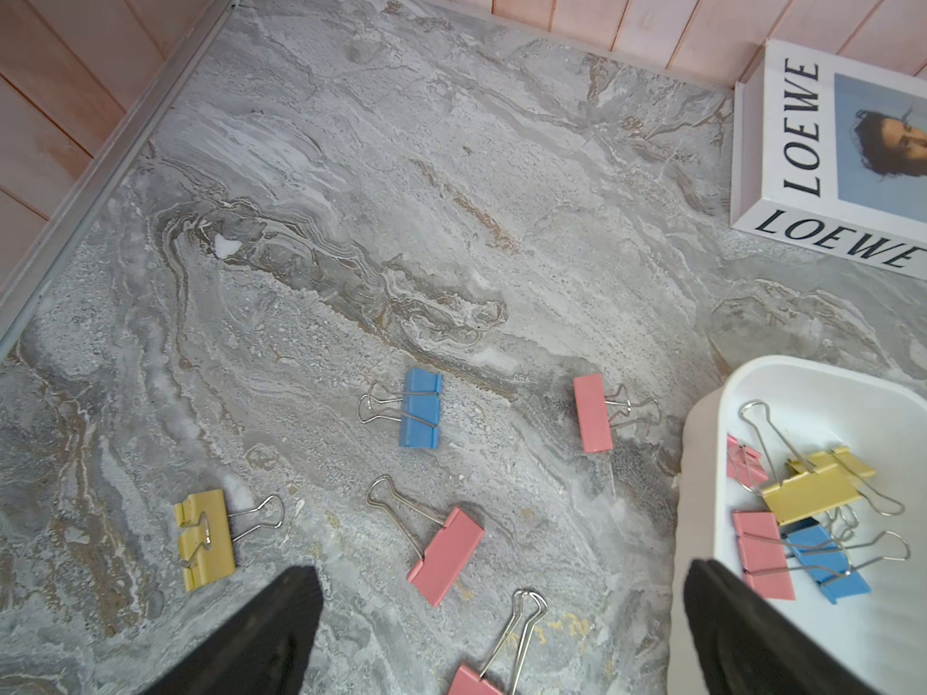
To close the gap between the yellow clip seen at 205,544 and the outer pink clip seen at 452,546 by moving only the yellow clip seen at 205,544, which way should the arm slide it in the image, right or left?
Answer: right
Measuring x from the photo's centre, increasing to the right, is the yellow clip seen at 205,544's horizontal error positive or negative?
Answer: negative
